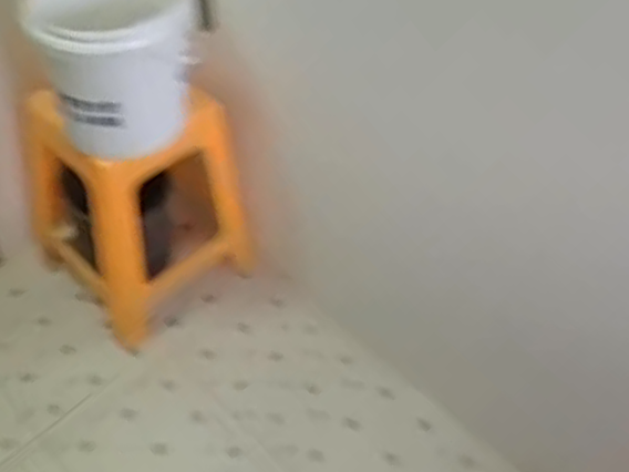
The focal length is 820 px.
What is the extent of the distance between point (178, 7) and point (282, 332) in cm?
62.6

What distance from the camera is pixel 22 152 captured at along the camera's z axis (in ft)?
4.861

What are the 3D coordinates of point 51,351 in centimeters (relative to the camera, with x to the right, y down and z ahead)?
(-50.4, 22.3, 154.3)

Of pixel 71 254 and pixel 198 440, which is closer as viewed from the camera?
pixel 198 440

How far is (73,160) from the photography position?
1.312 metres

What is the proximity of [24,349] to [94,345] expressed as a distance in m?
0.139

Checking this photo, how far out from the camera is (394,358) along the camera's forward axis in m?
1.501

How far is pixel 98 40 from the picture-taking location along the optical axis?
118.2 centimetres

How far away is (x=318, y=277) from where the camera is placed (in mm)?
1492

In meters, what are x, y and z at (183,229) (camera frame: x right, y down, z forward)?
(-0.271, -0.012, 1.678)

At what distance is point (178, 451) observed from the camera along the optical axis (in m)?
1.409

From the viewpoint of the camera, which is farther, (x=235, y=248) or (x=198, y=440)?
(x=235, y=248)

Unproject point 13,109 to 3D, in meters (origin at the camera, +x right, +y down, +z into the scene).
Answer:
(-0.540, -0.228, 1.424)

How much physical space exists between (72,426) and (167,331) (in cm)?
24.1

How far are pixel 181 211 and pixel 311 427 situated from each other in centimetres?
50.9

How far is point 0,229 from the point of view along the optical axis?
61.60 inches

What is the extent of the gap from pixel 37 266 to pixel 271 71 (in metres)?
0.662

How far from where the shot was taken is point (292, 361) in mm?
1518

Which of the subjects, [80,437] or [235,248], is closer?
[80,437]

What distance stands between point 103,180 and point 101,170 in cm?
2.0

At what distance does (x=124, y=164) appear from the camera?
131.0 centimetres
